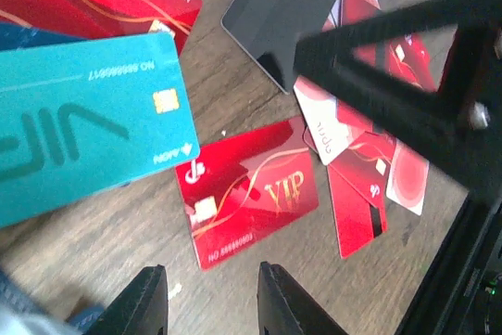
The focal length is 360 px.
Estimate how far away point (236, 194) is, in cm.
17.4
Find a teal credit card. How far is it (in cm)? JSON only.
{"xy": [52, 125], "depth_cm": 12.4}
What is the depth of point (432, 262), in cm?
29.4
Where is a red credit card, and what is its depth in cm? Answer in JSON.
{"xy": [247, 186], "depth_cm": 17.8}
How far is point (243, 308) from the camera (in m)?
0.17
